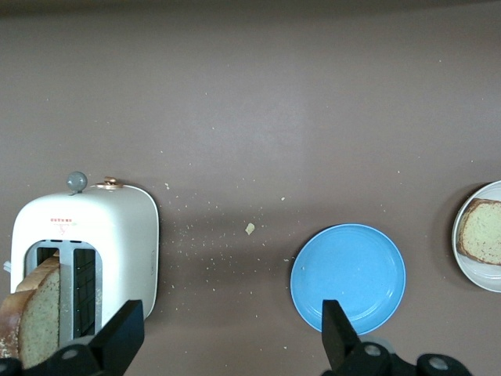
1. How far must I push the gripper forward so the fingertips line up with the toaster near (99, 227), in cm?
18.4 centimeters
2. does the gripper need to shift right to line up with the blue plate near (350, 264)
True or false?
True
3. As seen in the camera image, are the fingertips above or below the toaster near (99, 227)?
Below
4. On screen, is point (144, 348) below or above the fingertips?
Below
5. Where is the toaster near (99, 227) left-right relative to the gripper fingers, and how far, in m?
Left: 0.166 meters
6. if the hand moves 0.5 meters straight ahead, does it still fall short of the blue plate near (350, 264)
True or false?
False
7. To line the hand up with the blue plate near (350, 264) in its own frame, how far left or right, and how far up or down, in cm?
Right: 17.9 centimeters / down: 9.6 centimeters
